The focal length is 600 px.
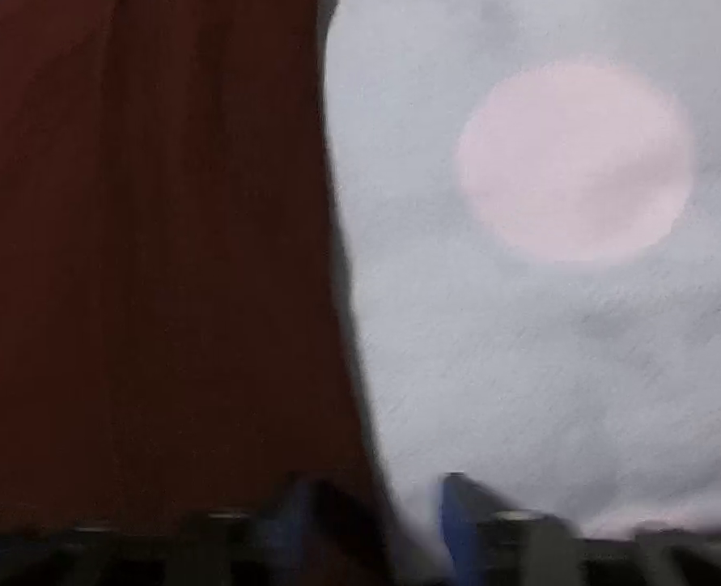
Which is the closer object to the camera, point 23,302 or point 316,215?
point 316,215

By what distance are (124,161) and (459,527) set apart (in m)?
0.223

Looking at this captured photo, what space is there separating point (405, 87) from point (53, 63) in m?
0.227

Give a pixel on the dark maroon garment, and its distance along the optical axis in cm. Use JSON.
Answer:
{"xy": [118, 218], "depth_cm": 24.9}

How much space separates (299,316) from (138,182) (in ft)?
0.344

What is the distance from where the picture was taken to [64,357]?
0.801 ft

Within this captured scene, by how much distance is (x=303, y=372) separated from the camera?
199mm

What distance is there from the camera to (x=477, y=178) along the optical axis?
19.8 cm

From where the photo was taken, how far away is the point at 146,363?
0.224 metres

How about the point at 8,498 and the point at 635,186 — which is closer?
the point at 635,186

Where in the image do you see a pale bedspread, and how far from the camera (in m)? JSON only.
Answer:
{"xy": [668, 363], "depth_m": 0.163}

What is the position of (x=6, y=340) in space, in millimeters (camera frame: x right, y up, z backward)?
(-178, -20, -264)

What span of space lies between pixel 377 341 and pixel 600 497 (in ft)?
0.287

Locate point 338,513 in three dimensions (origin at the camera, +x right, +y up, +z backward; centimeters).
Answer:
(-0.7, -6.5, -17.1)

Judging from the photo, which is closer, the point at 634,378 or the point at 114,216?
the point at 634,378

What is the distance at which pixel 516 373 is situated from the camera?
17.9cm

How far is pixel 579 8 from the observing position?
201 millimetres

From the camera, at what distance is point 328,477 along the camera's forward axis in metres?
0.185

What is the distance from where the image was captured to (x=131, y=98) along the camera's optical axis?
0.874 feet
